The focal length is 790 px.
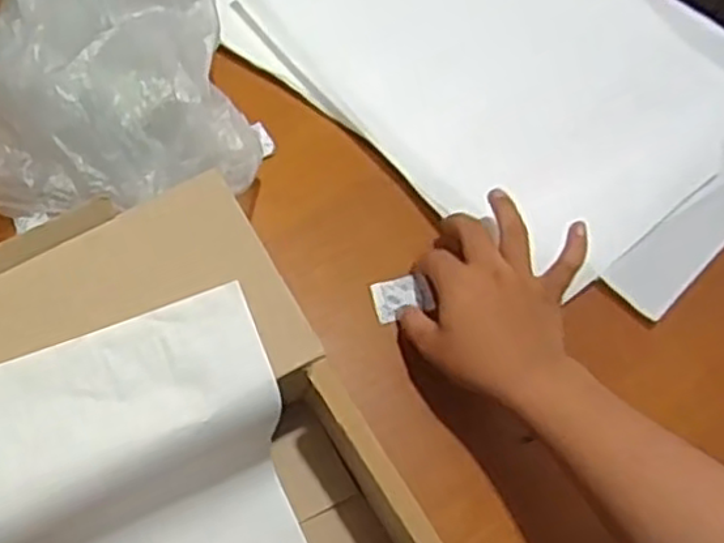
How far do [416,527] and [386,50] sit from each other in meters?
0.39

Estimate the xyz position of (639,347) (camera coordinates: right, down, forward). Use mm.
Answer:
(186, 60, 617)

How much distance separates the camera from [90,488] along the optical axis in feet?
1.38

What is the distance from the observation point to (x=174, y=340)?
44.9cm

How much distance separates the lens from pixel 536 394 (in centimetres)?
48.1

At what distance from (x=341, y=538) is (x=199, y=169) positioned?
26.0 centimetres

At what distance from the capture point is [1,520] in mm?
401

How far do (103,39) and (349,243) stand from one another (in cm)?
22.2

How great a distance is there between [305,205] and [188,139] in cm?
12.7

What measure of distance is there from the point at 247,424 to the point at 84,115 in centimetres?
21.4

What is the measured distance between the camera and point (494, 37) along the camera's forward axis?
70.3 cm

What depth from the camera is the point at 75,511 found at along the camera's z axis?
0.42 meters

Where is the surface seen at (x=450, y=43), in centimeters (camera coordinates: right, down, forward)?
(5.8, -17.0, 69.7)

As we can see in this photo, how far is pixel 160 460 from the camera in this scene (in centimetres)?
43.4

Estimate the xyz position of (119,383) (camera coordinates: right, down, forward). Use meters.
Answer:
(-0.139, 0.063, 0.436)

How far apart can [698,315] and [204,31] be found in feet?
1.29

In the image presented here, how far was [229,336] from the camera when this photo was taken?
1.496 feet

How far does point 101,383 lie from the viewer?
0.43 meters
